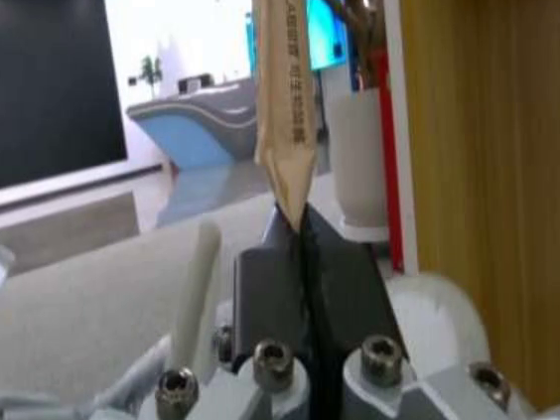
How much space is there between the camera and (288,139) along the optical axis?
13.0 cm

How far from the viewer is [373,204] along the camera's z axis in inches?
71.34

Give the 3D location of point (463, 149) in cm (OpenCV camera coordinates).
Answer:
(24.1, -5.9, 65.4)

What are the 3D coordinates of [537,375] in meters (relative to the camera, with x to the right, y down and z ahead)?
(0.434, 0.211, 0.830)

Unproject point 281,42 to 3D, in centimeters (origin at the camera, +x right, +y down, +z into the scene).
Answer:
(0.0, -3.5, 13.5)

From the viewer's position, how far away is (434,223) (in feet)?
2.052

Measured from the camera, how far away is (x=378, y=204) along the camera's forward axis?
1785 mm

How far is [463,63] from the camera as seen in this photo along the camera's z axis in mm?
642

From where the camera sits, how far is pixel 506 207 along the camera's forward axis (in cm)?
73.5

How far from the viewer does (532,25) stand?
2.460 feet

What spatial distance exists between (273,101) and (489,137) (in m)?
0.634

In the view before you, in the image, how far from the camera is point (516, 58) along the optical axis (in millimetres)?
724

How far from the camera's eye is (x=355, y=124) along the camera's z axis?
1.785 metres
